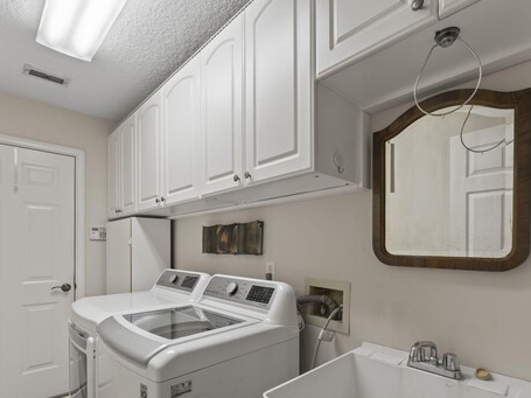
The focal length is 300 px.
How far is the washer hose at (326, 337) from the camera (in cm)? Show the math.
Opposite edges: (341, 304), (308, 369)
Actual size ~ 34.8 cm
Size in pixels = sqrt((341 - 308)**2 + (369 - 304)**2) = 73 px
Depth = focal length * actual size / size in pixels = 300 * 34.8 / 73 = 143.0 cm
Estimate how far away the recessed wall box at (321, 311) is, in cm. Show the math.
Opposite edges: (337, 280), (337, 333)
Actual size ~ 26.0 cm
Size in pixels = 333 - 280 = 53 px
Depth = focal length * actual size / size in pixels = 300 * 26.0 / 53 = 147.2 cm
